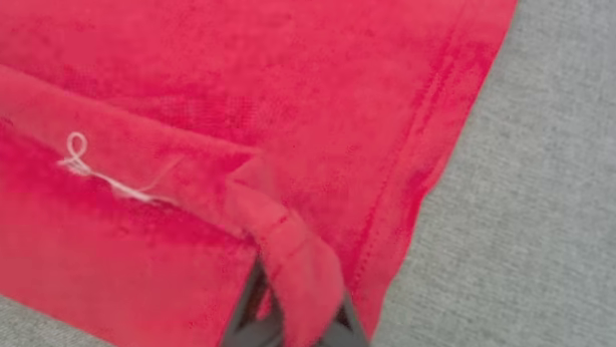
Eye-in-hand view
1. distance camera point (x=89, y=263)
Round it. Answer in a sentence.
In camera coordinates, point (x=89, y=263) has a depth of 15 cm.
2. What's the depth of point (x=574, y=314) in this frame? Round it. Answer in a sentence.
The z-distance from the camera to point (x=574, y=314) is 16 cm.
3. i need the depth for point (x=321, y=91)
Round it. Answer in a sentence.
From the lens, point (x=321, y=91) is about 18 cm away.
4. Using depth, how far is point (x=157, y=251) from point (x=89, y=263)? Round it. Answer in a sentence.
Taking depth into account, point (x=157, y=251) and point (x=89, y=263) are 2 cm apart.
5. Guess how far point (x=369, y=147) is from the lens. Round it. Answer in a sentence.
The camera is separated from point (x=369, y=147) by 17 cm.
